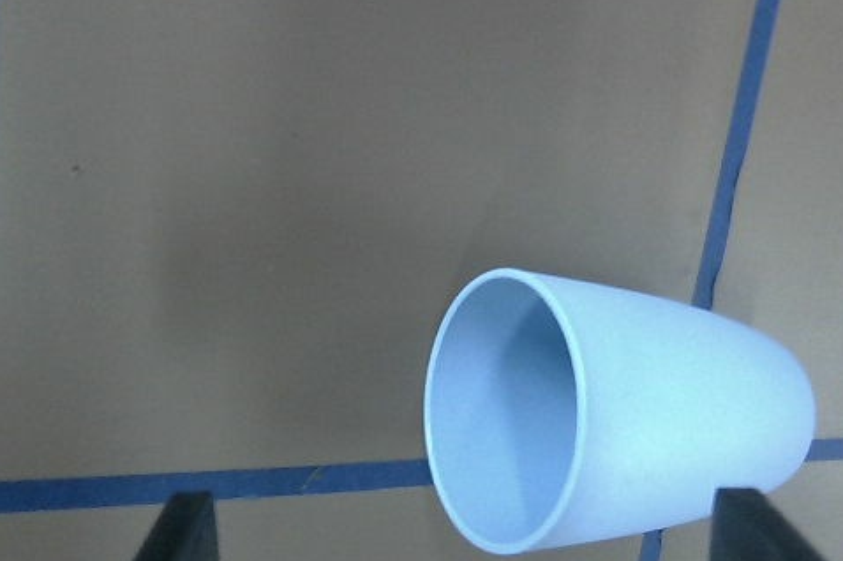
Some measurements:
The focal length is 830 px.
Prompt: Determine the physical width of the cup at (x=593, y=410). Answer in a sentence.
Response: Side to side, the width of the cup at (x=593, y=410) is about 67 mm.

